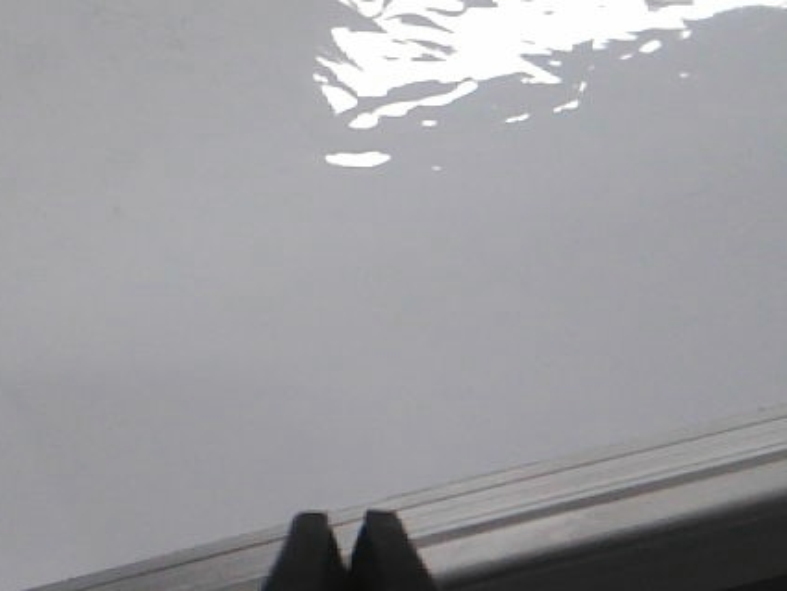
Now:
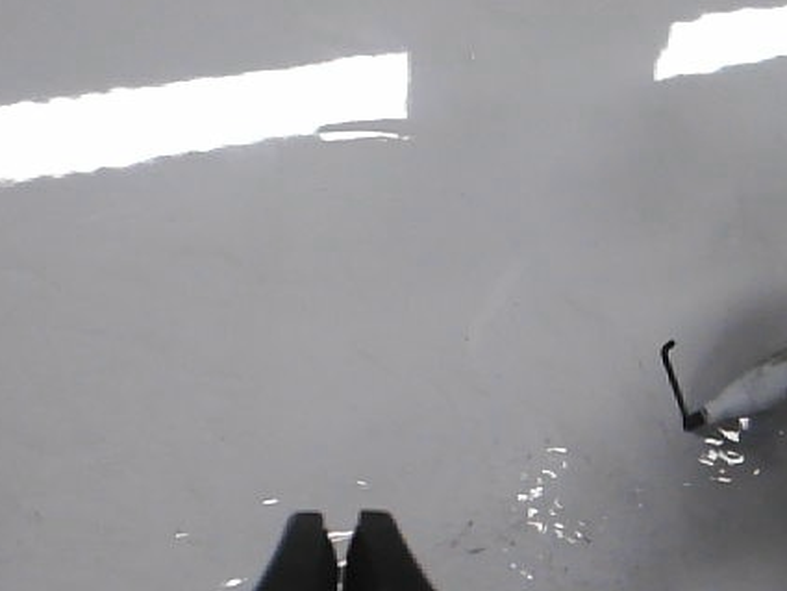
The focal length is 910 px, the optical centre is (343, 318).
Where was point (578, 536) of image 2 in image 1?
out of view
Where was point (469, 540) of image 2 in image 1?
out of view
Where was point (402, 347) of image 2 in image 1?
out of view
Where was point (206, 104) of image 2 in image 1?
out of view
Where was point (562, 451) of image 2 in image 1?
out of view
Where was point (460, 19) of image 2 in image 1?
out of view
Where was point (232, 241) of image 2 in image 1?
out of view
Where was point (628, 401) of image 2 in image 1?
out of view
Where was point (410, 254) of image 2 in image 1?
out of view
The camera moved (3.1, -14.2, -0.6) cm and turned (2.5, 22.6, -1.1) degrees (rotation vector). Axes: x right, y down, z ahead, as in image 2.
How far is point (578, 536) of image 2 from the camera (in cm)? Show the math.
In image 1: out of view, so can't triangulate
Depth by eye ≈ 27.8 cm
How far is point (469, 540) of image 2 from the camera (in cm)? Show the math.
In image 1: out of view, so can't triangulate
Depth by eye ≈ 26.5 cm
